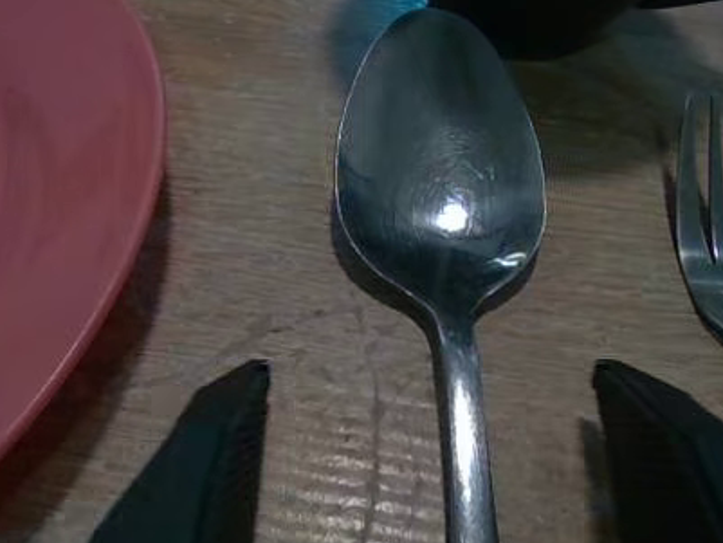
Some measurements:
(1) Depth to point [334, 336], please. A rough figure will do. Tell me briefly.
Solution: That's 12 cm.
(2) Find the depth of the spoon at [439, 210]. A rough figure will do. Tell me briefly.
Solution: It's 13 cm away.
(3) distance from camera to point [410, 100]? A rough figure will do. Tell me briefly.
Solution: About 13 cm.
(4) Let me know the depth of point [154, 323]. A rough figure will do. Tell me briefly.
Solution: 13 cm, roughly.
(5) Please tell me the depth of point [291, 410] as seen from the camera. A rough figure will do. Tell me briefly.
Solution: Depth: 12 cm.
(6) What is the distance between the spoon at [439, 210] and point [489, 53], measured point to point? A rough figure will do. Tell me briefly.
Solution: ~3 cm
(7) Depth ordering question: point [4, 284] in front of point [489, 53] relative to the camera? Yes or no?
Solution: Yes.
